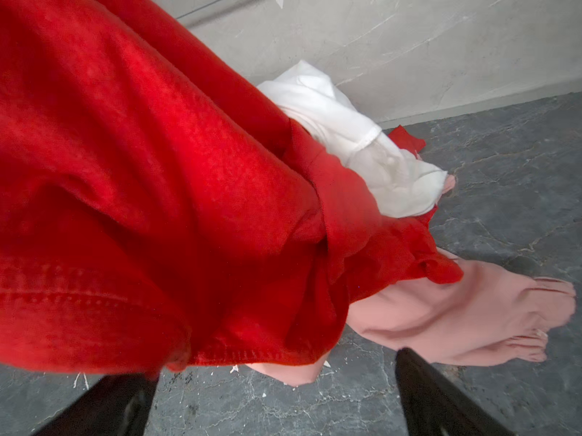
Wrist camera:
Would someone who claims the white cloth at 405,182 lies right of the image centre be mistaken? no
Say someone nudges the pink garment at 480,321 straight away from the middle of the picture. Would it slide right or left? right
